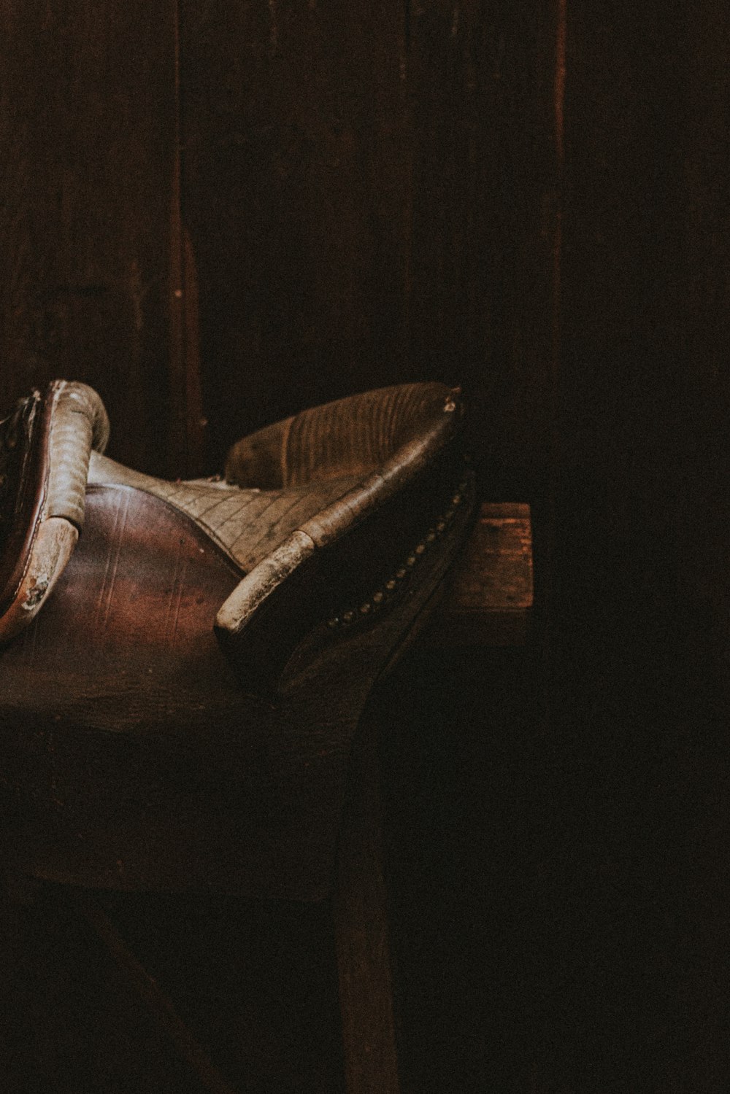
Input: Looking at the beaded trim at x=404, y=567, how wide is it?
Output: 1.3 centimetres
